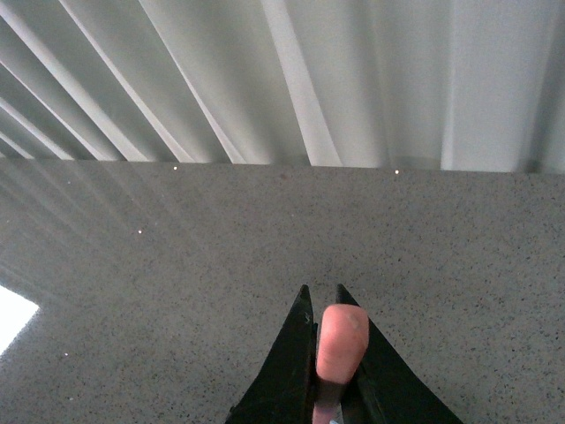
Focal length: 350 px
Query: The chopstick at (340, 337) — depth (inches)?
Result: Around 2.6 inches.
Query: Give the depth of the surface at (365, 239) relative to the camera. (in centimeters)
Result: Close to 43.3 centimeters.
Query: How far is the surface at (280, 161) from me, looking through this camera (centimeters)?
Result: That's 60.6 centimeters.
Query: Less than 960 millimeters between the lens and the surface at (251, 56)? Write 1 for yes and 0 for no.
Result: 1
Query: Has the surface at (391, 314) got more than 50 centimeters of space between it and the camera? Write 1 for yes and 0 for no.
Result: 0
